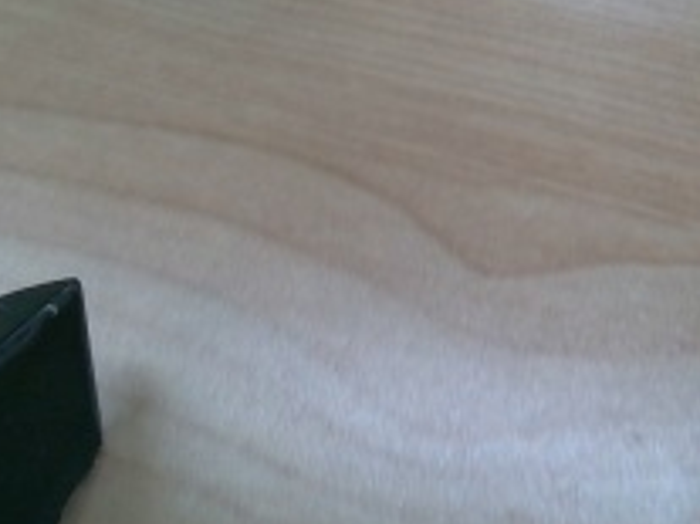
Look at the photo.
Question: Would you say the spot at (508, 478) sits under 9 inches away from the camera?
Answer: yes

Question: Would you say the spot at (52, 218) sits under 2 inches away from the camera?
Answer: no

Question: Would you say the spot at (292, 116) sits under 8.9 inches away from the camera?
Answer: yes

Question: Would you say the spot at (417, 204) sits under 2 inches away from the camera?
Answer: no

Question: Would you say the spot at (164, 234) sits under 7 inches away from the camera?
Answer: yes

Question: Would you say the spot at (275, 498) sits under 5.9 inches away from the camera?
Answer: yes

